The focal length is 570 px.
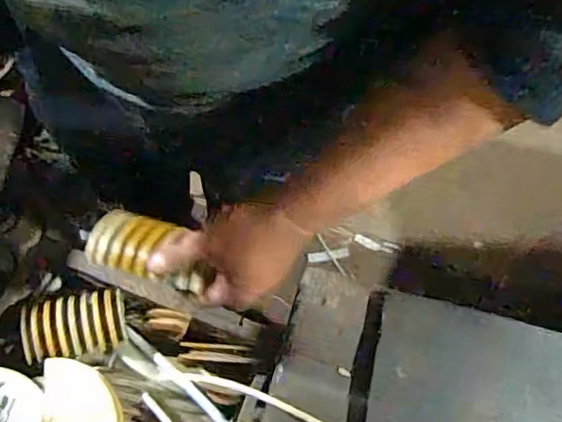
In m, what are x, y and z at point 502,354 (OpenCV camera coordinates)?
(0.210, 0.140, 0.571)

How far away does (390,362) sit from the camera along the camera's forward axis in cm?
56.4

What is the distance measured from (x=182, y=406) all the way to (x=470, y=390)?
0.340 m

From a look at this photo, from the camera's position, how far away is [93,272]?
27.84 inches

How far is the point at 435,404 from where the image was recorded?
544mm

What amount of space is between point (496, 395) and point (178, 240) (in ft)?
1.086

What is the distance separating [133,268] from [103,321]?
0.226m

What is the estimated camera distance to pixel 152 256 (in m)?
0.483

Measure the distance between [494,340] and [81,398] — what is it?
434 mm

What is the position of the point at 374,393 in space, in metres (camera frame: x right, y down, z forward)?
(0.088, 0.176, 0.548)

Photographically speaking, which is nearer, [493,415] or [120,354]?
[493,415]

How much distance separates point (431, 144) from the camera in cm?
37.8

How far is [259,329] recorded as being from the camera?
704 millimetres

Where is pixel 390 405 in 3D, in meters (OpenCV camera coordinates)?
(0.102, 0.186, 0.543)

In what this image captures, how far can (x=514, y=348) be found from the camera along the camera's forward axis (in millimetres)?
574

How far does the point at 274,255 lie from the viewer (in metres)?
0.436

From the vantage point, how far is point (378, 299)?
0.595 meters

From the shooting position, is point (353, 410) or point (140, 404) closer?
point (353, 410)

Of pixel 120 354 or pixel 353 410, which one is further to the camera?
pixel 120 354

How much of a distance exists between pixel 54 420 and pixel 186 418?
0.541ft

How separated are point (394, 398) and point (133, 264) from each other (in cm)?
27.8
